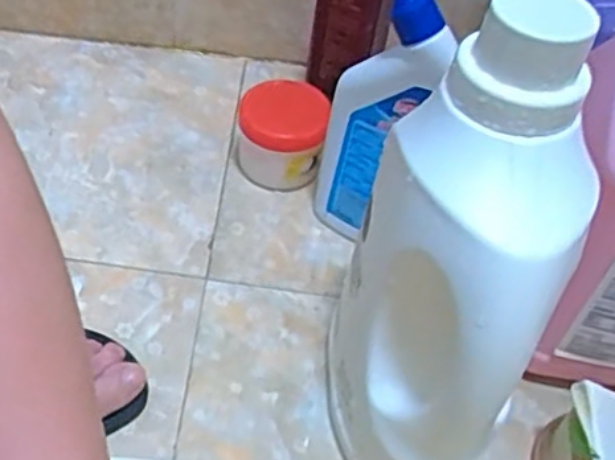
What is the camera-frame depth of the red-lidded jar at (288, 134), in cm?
70.5
